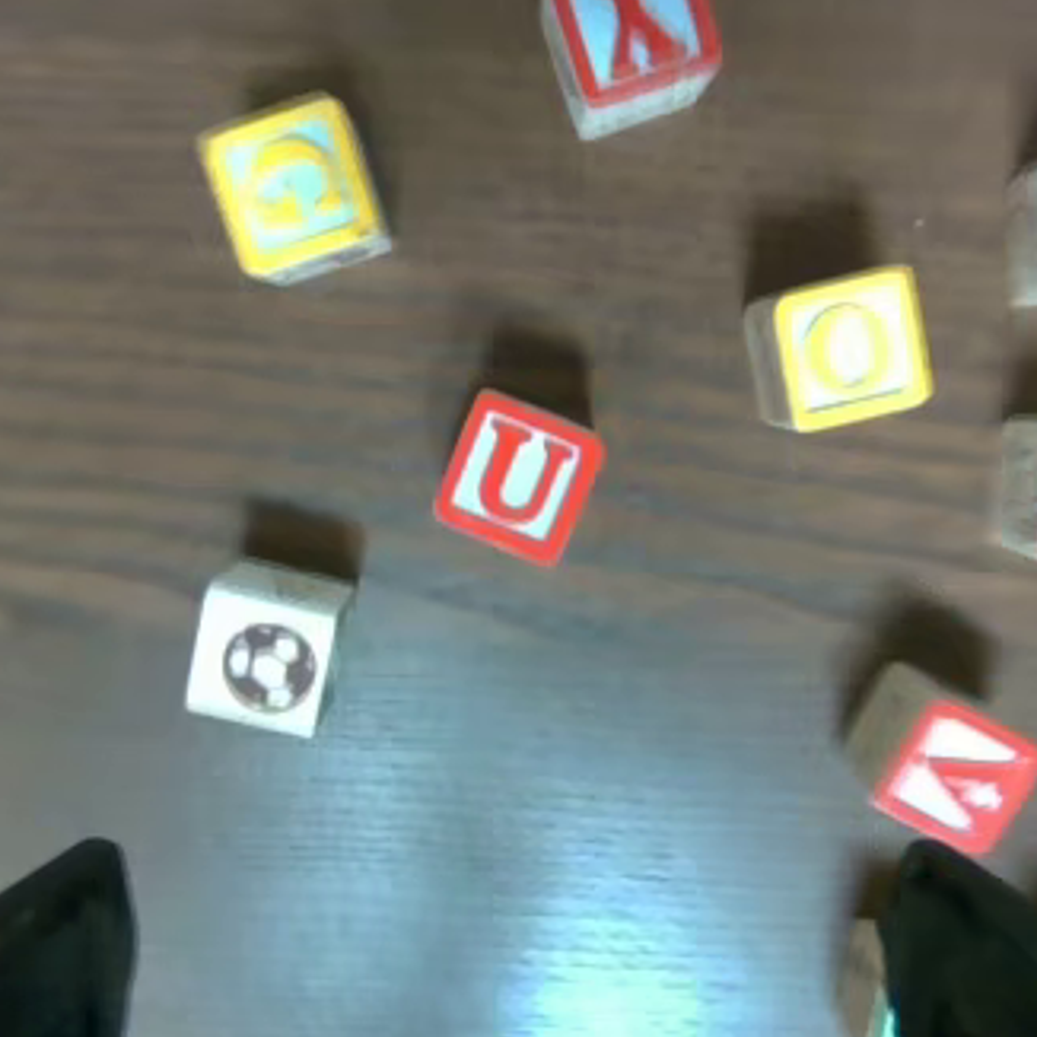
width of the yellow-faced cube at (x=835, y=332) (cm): 3.8
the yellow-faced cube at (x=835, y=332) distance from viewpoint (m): 0.221
